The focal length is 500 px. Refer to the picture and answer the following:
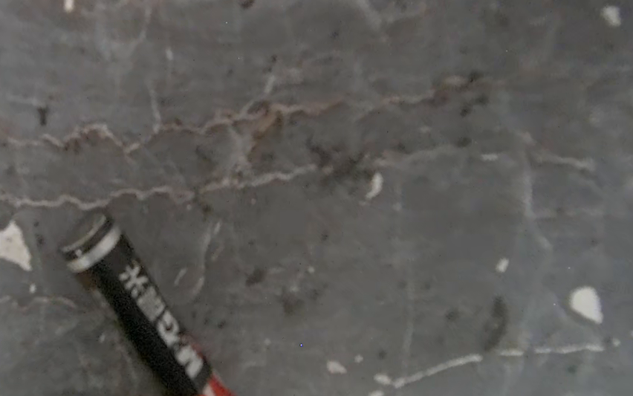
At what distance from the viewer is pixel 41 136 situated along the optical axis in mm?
68

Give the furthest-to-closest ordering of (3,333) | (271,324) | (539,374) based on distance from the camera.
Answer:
1. (539,374)
2. (271,324)
3. (3,333)

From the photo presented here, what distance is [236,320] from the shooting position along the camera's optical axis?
9.1cm

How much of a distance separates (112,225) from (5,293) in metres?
0.02

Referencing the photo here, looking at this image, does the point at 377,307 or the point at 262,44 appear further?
the point at 377,307

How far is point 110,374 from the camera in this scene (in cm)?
8.3

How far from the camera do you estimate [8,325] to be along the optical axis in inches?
2.85

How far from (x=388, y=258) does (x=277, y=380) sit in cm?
2.9

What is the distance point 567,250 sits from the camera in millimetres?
116

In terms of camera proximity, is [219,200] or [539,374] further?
[539,374]

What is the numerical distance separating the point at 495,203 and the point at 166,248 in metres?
0.06

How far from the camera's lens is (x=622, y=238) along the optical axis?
0.396 ft

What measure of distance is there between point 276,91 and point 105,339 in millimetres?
49

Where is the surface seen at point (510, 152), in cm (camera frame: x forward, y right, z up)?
(10.5, 3.1, 0.7)

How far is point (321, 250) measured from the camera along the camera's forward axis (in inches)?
3.71

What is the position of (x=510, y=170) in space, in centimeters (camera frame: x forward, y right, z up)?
(10.6, 3.1, 0.4)

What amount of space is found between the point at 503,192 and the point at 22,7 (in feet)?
0.29

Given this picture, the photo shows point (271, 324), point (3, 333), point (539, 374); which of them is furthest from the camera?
point (539, 374)

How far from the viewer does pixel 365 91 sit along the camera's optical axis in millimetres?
90

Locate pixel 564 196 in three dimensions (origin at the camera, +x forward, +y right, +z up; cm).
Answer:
(11.2, 4.1, 0.0)

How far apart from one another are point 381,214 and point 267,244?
2.1cm

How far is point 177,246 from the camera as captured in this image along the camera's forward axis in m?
0.08

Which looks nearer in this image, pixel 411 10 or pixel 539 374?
pixel 411 10
